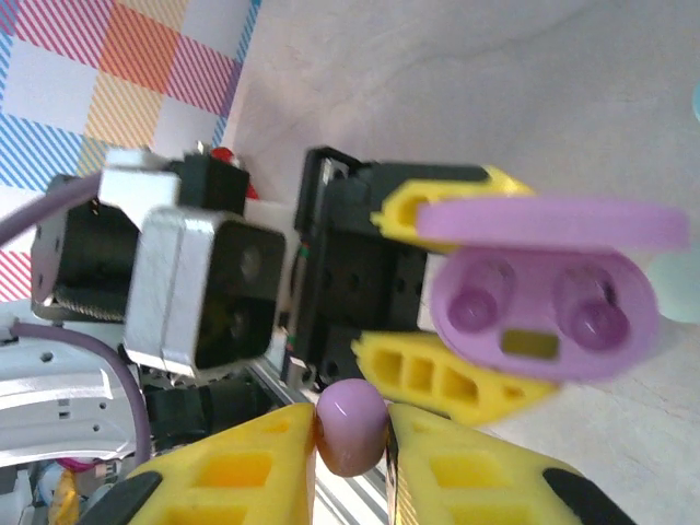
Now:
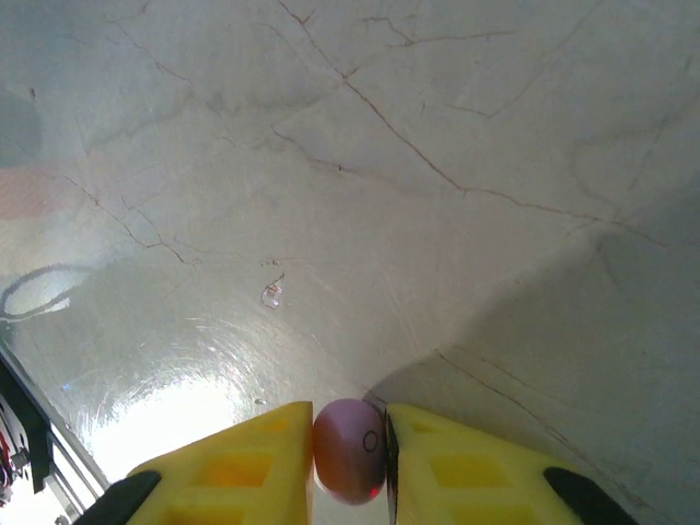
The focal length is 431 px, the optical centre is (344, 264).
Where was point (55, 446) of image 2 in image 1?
hidden
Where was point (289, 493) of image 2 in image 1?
on the gripper
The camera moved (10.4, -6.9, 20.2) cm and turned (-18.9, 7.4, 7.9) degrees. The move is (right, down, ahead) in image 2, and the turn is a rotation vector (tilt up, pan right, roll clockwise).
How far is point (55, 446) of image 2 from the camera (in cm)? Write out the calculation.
Match in image 1: hidden, so can't triangulate
Estimated depth ≈ 26.4 cm
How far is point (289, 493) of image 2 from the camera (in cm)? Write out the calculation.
Match in image 1: it moves with the camera, so can't triangulate
Estimated depth ≈ 5.9 cm
